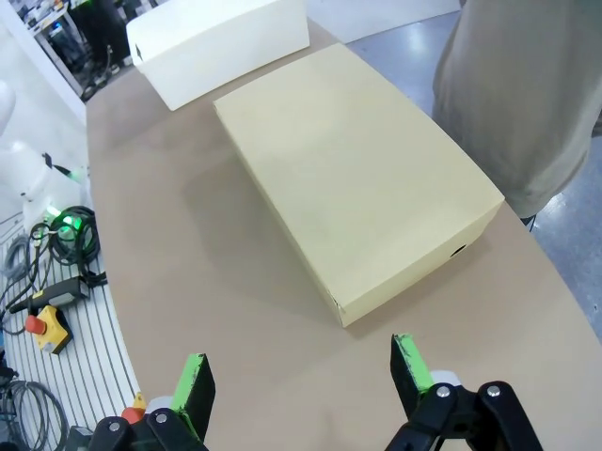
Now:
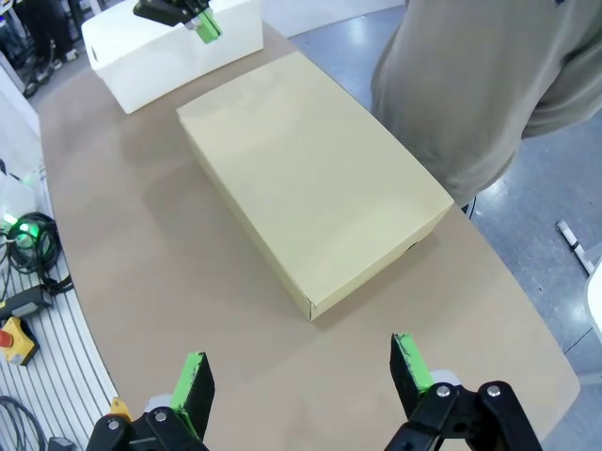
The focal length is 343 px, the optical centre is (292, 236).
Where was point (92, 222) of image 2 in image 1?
[133, 216]
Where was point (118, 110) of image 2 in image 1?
[163, 107]
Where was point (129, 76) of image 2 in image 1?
[172, 73]
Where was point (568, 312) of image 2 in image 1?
out of view
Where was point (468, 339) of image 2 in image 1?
[515, 357]
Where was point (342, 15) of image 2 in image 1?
[398, 21]
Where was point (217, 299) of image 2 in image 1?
[250, 298]
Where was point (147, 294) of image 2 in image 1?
[180, 290]
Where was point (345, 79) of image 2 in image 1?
[402, 84]
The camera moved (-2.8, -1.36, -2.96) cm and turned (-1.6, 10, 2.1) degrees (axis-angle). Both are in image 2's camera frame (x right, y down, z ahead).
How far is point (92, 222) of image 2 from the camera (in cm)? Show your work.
Same point in image 1: (133, 216)
Lens distortion: too large to triangulate
Depth by eye ≈ 56.1 cm
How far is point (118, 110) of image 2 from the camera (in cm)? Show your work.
Same point in image 1: (163, 107)
Lens distortion: too large to triangulate
Depth by eye ≈ 65.3 cm
